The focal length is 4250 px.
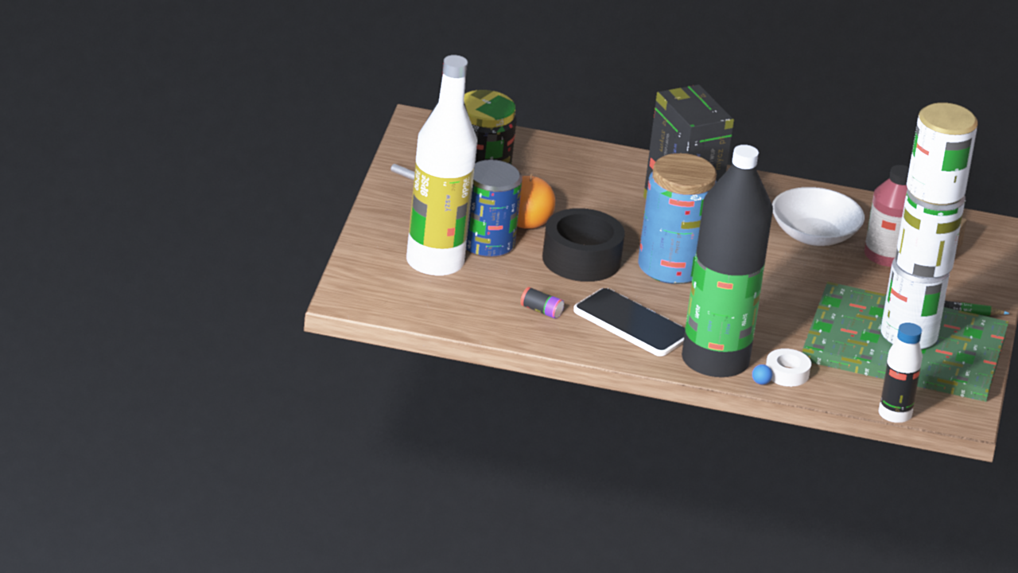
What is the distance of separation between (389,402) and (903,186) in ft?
3.579

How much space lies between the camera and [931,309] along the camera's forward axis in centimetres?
543.7

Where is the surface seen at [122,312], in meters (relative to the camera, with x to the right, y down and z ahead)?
(-0.594, 0.040, 6.534)

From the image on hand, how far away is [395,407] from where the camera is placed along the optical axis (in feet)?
20.971

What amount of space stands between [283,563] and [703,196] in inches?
36.61

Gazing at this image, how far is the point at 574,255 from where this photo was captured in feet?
18.203

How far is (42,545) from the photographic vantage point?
19.762 ft

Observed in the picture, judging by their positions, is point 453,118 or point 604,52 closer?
point 453,118

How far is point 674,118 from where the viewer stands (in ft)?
18.492

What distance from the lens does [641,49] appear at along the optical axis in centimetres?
736.3

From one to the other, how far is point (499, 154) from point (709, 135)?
0.993 ft

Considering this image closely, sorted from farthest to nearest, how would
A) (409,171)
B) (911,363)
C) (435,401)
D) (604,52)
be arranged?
(604,52) → (435,401) → (409,171) → (911,363)

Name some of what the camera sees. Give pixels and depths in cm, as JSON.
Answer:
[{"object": "can", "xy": [942, 153], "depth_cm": 530.7}]

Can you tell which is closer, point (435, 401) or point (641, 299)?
point (641, 299)

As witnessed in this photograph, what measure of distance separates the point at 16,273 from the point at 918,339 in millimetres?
1813

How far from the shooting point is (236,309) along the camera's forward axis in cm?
657.1

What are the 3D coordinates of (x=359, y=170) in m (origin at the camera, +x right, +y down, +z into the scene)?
(-0.243, -0.189, 6.944)

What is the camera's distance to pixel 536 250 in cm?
562.2
